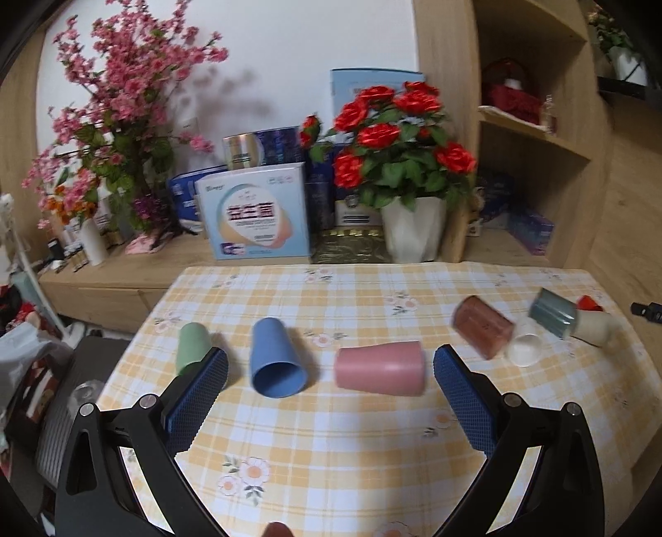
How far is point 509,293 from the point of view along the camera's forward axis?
1.484ft

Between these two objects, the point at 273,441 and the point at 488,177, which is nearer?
the point at 273,441

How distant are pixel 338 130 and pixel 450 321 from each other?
0.41m

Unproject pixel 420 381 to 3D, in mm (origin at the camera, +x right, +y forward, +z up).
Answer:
(103, 260, -122)

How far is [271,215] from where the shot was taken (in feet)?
1.97

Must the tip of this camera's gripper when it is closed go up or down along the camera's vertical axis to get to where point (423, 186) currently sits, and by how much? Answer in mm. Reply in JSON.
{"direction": "up", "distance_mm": 196}

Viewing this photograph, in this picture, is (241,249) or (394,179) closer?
(394,179)

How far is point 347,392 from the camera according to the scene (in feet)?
1.02

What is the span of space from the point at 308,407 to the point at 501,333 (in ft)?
0.93

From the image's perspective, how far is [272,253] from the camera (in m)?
0.66

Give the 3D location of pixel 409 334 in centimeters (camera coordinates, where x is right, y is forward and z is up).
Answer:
(12.9, 39.0, -9.7)

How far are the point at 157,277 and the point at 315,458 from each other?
2.165 feet

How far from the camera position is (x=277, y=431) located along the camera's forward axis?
26.5cm

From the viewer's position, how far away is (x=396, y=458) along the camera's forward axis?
0.23 metres

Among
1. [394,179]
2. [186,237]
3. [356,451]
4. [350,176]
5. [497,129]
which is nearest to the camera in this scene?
[356,451]

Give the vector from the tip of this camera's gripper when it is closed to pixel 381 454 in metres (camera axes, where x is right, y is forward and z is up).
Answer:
(0.060, 0.105, -0.171)

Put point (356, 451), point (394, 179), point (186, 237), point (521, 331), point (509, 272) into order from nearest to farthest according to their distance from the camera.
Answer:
point (356, 451) → point (521, 331) → point (394, 179) → point (509, 272) → point (186, 237)

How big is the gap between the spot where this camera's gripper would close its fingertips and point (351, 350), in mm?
188

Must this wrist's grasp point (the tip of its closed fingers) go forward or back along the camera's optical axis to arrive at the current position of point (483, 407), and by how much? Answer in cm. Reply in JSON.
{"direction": "back", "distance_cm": 6.5}

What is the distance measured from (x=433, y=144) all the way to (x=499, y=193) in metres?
0.48

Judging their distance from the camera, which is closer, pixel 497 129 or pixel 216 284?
pixel 216 284

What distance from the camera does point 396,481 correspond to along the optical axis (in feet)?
0.67

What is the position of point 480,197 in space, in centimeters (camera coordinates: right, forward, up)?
(45.7, 65.2, 23.4)

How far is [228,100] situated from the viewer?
665mm

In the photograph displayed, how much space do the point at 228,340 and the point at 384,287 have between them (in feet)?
1.01

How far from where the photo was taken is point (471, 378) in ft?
0.27

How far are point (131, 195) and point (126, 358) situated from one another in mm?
659
